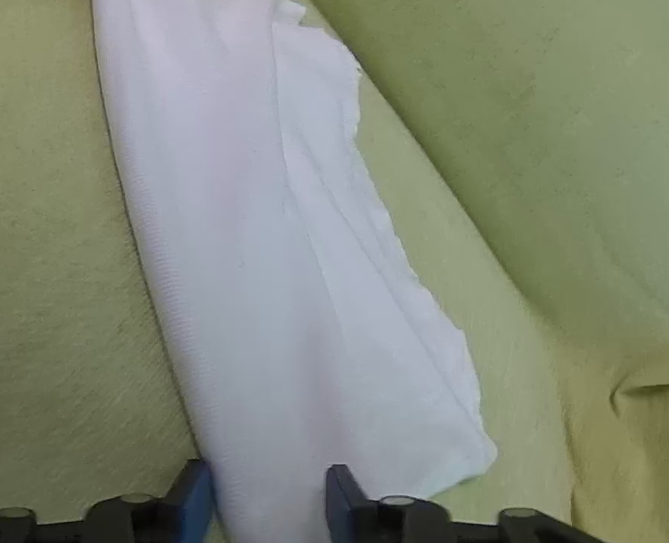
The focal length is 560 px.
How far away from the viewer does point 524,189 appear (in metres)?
0.496

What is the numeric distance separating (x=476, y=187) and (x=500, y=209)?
3.0 centimetres

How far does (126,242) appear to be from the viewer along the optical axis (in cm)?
17.2

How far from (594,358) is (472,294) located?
0.699ft

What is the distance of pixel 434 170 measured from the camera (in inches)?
20.01

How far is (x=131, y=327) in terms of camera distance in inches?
6.26

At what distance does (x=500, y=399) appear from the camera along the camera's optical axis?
0.408 metres

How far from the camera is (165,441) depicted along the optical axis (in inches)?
5.89

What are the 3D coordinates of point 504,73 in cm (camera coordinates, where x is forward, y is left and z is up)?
(45.3, -14.8, 17.5)

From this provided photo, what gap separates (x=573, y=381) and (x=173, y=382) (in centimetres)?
52.7

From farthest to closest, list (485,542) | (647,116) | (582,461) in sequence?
(582,461) → (647,116) → (485,542)

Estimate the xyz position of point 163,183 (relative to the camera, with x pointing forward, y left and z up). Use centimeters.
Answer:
(17.7, 5.5, 3.0)

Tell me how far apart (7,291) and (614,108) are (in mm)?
479

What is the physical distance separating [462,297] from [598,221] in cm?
17.8

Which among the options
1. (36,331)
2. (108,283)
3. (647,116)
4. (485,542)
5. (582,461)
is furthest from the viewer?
(582,461)

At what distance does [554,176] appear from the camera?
481mm

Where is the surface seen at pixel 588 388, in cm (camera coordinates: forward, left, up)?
(57.5, -28.8, -12.1)

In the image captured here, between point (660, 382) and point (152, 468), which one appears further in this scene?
point (660, 382)

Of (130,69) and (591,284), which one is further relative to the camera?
(591,284)

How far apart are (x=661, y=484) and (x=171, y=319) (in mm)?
564

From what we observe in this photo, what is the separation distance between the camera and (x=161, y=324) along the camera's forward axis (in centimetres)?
16.5

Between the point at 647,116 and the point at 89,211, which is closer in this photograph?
the point at 89,211

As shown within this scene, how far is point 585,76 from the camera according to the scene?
0.434 metres
